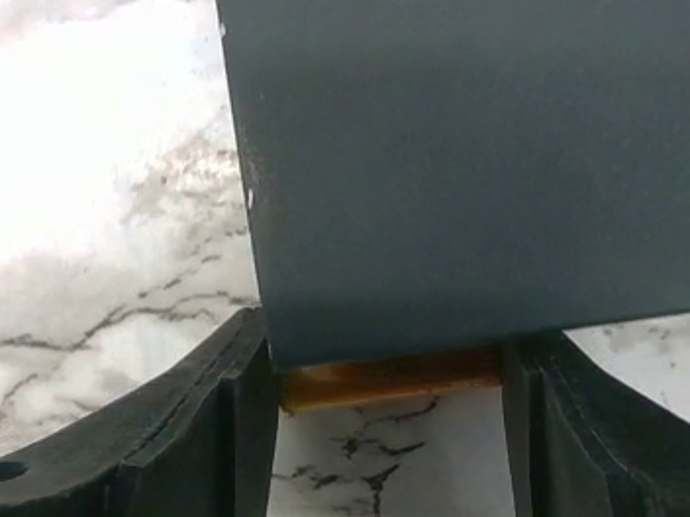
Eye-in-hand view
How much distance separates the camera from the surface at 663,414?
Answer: around 8.8 cm
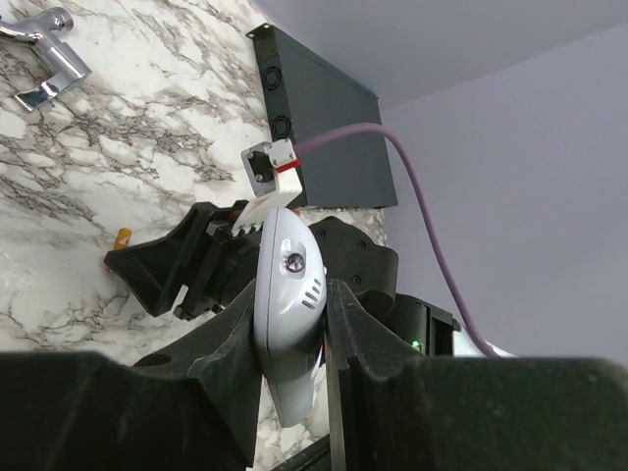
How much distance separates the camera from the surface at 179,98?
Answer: around 45.9 cm
